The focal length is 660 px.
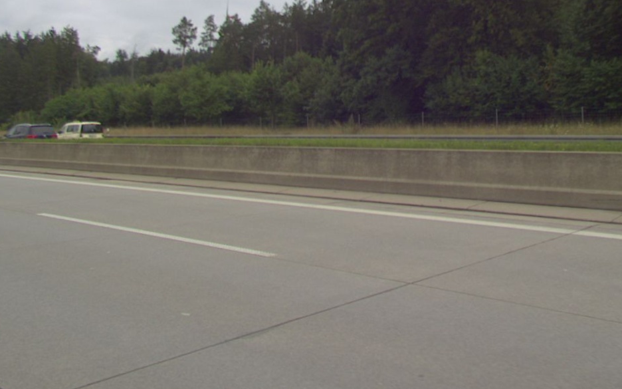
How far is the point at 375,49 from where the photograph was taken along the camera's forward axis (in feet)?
199

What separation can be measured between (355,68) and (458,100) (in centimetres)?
1838

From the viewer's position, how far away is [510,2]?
5365 cm

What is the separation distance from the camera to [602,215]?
33.3 feet

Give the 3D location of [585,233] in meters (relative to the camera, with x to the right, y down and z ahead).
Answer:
(3.62, 0.51, 8.63)

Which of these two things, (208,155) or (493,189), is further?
(208,155)

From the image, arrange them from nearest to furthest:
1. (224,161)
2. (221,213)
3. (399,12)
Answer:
(221,213)
(224,161)
(399,12)

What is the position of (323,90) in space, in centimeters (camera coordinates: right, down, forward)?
(144, -1181, 7679)

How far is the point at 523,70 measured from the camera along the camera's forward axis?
4942 cm

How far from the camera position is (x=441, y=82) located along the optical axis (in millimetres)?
56154

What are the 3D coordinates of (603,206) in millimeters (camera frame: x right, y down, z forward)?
(4756, 192, 10555)

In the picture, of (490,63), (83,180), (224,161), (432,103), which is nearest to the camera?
(224,161)

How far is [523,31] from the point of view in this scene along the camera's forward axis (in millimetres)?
52797

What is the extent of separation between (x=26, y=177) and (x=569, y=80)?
37267 mm

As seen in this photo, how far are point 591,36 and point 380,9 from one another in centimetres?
2271

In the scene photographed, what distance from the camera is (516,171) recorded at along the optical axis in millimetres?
11704

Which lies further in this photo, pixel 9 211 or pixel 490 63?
pixel 490 63

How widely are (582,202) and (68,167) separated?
1859 cm

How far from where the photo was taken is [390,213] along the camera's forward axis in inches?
448

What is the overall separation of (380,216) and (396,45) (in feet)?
172

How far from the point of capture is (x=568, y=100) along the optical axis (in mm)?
53468

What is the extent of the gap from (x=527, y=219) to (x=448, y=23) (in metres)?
47.2

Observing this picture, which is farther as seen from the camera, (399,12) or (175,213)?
(399,12)
